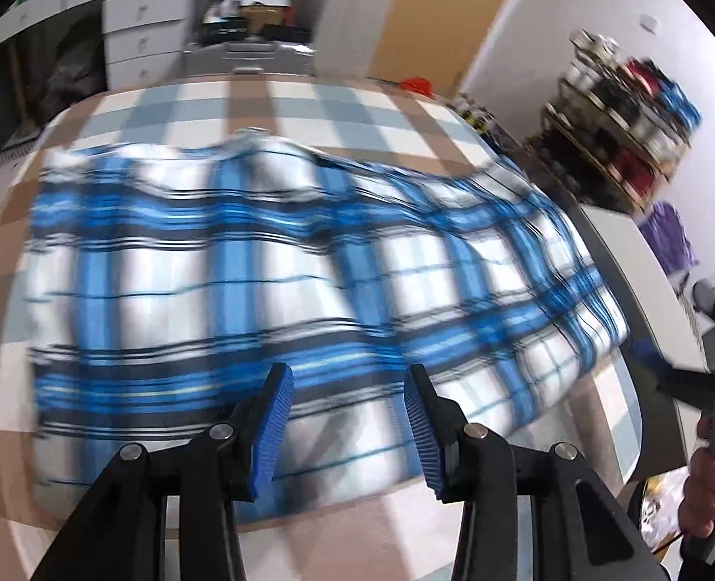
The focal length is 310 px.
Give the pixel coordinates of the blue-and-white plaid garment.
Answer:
[266,273]

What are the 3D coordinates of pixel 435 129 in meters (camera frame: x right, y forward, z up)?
(0.120, 0.423, 0.245)

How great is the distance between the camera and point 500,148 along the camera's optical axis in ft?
4.503

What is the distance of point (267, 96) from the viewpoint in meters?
0.346

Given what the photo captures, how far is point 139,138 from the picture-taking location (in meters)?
0.249

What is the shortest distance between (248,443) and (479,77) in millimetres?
2315

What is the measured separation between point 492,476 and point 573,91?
151.4cm

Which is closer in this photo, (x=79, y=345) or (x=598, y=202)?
(x=79, y=345)

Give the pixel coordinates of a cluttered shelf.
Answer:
(622, 116)

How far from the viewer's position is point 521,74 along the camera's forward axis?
1338mm

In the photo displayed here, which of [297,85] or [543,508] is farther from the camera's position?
[297,85]

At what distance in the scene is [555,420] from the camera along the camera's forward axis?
0.218 metres

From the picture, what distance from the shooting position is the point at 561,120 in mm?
992

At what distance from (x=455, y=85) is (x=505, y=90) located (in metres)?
0.360

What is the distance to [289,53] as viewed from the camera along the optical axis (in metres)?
0.834

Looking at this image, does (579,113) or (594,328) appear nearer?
(594,328)

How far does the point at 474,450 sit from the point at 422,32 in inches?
80.57

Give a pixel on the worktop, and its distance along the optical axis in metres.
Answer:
(256,95), 0.340 metres

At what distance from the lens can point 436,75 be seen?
1627 mm

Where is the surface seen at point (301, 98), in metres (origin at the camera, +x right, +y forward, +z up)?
(-0.073, 0.361, 0.258)
